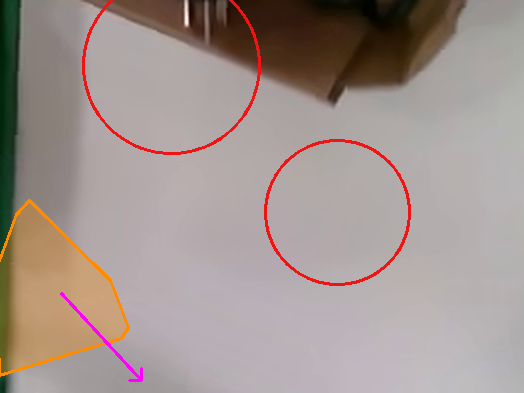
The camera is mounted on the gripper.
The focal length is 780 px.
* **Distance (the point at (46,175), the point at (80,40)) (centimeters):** 11.0
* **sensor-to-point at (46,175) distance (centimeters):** 49.9
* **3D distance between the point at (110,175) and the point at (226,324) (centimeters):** 12.2
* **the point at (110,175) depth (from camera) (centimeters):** 47.7
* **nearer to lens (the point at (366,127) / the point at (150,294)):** point at (366,127)
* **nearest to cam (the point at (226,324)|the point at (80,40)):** point at (80,40)
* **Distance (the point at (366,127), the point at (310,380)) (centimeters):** 18.9
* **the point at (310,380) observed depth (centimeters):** 49.8
